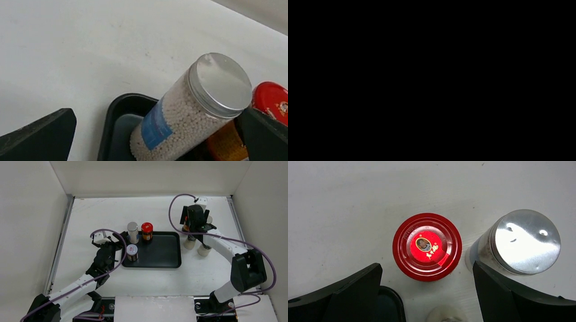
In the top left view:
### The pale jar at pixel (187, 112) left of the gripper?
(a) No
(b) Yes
a

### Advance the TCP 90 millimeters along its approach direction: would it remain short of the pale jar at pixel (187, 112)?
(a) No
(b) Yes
a

